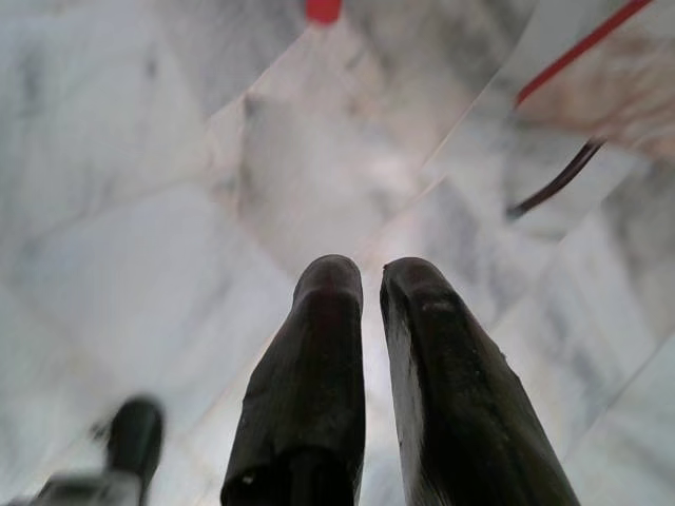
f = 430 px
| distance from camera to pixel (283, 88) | 73.4 cm |
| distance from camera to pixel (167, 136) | 67.9 cm |
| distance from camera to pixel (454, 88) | 84.8 cm |
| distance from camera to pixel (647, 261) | 89.9 cm |
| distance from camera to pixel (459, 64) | 85.8 cm |
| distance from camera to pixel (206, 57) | 70.6 cm |
